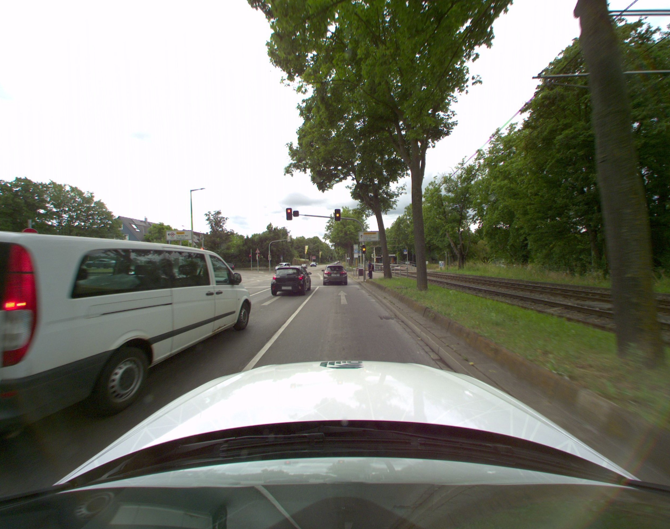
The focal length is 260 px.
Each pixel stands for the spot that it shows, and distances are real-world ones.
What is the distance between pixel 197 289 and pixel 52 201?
1878 inches

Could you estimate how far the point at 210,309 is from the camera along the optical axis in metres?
4.58

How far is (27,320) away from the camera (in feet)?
6.73

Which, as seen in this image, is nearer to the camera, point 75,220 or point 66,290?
point 66,290

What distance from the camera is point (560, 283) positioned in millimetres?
14016

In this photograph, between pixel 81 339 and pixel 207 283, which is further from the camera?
pixel 207 283

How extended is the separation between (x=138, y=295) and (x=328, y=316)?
502 centimetres

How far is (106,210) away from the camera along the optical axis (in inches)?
1593

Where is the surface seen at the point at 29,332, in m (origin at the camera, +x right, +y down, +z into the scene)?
(-2.35, 0.52, 2.04)

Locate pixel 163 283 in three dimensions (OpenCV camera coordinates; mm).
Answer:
(-2347, 261, 3585)

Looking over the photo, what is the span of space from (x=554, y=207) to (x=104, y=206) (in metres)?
55.1

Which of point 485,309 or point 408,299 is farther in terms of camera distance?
point 408,299

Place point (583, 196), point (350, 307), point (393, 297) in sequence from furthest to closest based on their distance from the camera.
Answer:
point (583, 196) → point (393, 297) → point (350, 307)

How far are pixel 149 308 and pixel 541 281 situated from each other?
19437 mm

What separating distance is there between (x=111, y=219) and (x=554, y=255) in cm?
5512

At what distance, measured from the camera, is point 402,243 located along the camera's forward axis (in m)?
62.9

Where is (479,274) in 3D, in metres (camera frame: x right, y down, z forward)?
(13.04, 0.86, 23.41)

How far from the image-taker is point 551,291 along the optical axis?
13.3 meters

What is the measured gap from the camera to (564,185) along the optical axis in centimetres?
1491

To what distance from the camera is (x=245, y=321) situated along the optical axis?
6378 mm

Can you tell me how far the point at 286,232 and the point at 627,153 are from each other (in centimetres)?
7161

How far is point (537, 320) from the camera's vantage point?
510cm

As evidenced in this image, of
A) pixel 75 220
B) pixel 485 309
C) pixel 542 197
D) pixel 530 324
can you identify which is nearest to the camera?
pixel 530 324
